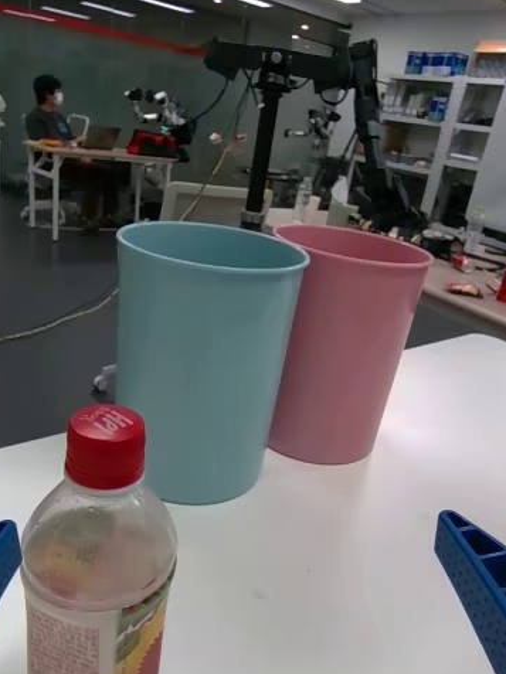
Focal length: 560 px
Operator: Give me the depth of pixel (364, 523).
Robot: around 0.51 m
Operator: distance camera pixel (38, 273)
Robot: around 3.82 m
Operator: How far away from the viewer does pixel (479, 305) sit?
Robot: around 1.71 m
Operator: How far does pixel (400, 48) lie from the point of view of this shot?
Robot: around 7.21 m
Operator: Could you estimate how far pixel (248, 227) is from the camera?
Robot: around 1.08 m
Operator: Pixel (400, 64) — depth?
Robot: around 7.25 m
